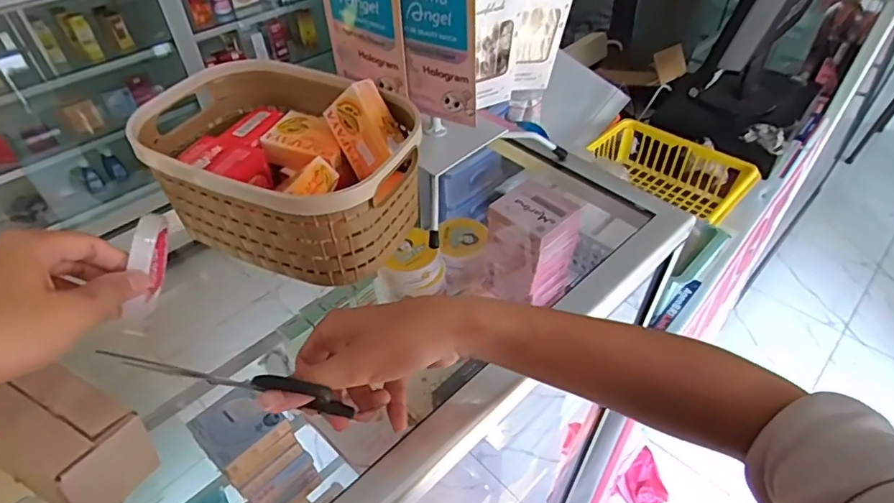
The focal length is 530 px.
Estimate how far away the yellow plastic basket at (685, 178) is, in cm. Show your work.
Edges: (594, 140), (742, 199)
True size ≈ 27.8 cm
Size in the image = √((742 − 594)² + (199 − 140)²) = 159 px
Distance = focal length × true size / size in the image = 530 × 27.8 / 159 = 92.7 cm
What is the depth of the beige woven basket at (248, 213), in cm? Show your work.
Edges: (126, 135), (421, 135)
True size ≈ 25.3 cm
Size in the image = 421 − 126 = 295 px
Distance = focal length × true size / size in the image = 530 × 25.3 / 295 = 45.5 cm
